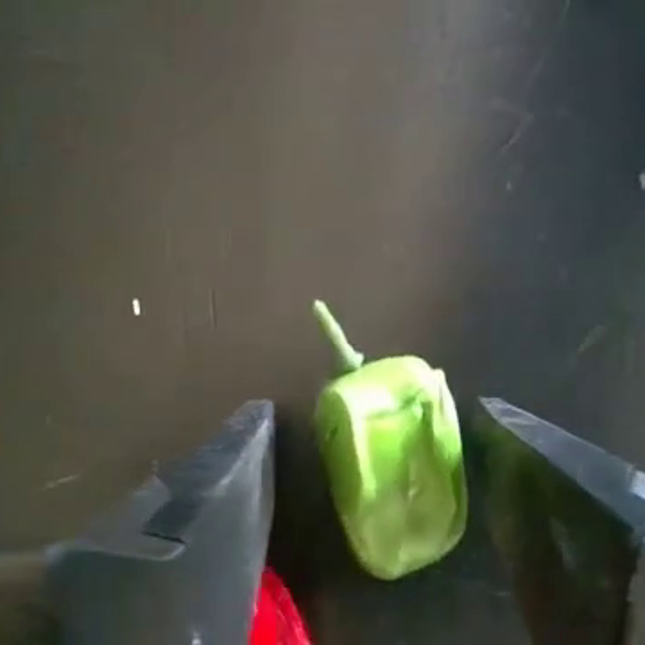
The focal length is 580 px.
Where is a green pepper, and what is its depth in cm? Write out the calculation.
Location: (384, 409)
Edges: (319, 446), (457, 423)
Size in pixels = sqrt((457 - 319)^2 + (446 - 423)^2) = 140 px
Real size: about 2.5 cm
Depth = focal length * real size / size in pixels = 580 * 2.5 / 140 = 10.4 cm
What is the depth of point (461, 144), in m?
0.129
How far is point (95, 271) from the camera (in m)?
0.128
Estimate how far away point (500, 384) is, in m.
0.119
